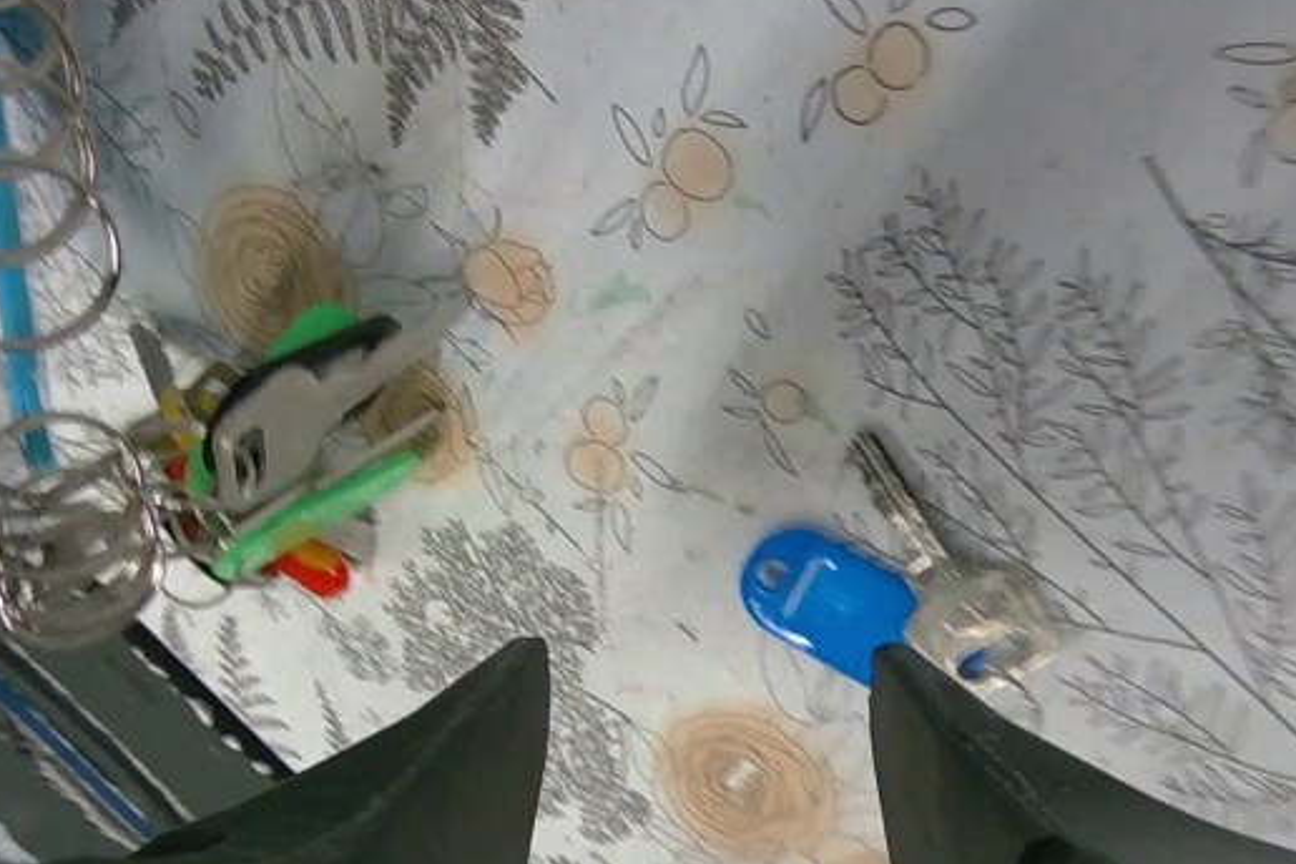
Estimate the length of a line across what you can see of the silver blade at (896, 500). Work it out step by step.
Real size ≈ 2.8 cm
Edges: (862, 430), (930, 568)
Size in the image = √((930 - 862)² + (568 - 430)²) = 154 px
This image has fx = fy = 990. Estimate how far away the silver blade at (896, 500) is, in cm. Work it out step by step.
Depth = focal length × real size / size in the image = 990 × 2.8 / 154 = 18.0 cm
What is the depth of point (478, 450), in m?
0.203
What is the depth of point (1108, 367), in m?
0.156
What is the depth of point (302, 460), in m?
0.168
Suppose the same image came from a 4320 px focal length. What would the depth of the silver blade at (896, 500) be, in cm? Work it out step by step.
Depth = focal length × real size / size in the image = 4320 × 2.8 / 154 = 78.5 cm
